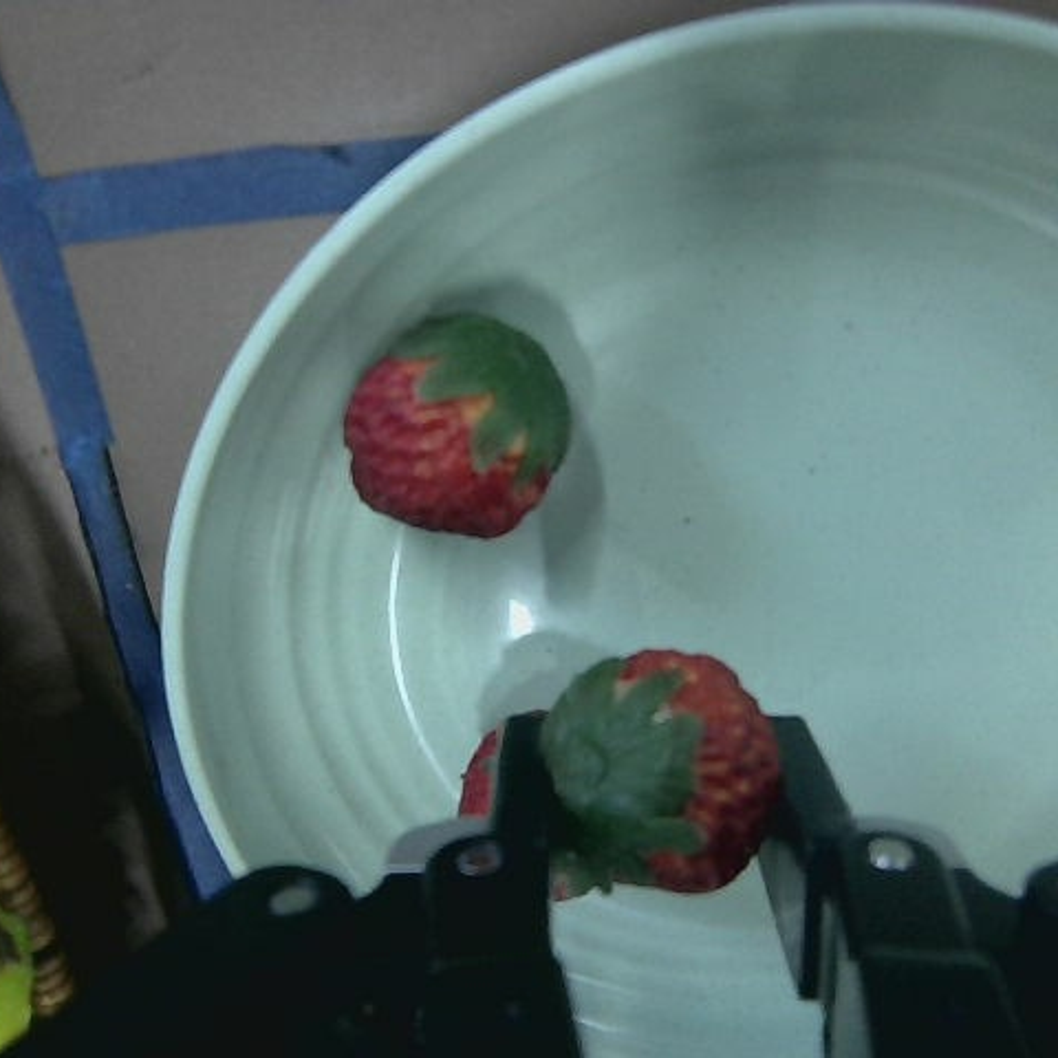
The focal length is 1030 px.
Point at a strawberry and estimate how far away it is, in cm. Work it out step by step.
Position in the image: (461, 417)
Endpoints: (408, 523), (506, 328)
Size in the image = √((506 - 408)² + (523 - 328)²) = 218 px
Physical size ≈ 3.1 cm
Depth = focal length × physical size / size in the image = 1030 × 3.1 / 218 = 14.6 cm
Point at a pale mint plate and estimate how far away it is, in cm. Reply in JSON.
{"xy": [898, 287], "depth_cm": 15.4}
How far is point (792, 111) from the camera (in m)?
0.136
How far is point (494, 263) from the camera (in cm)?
14.8
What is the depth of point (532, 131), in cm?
13.2
